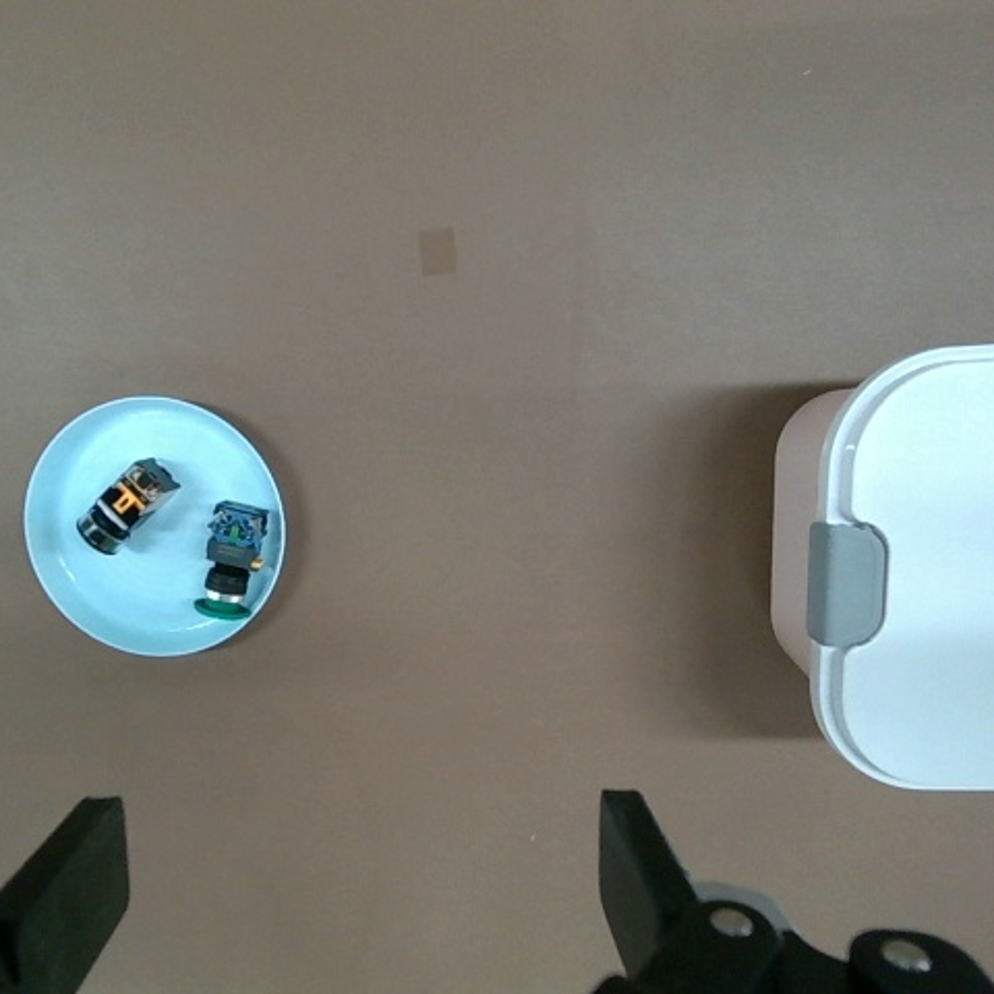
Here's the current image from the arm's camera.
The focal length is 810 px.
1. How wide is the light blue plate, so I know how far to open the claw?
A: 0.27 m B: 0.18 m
B
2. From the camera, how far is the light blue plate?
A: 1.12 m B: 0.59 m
B
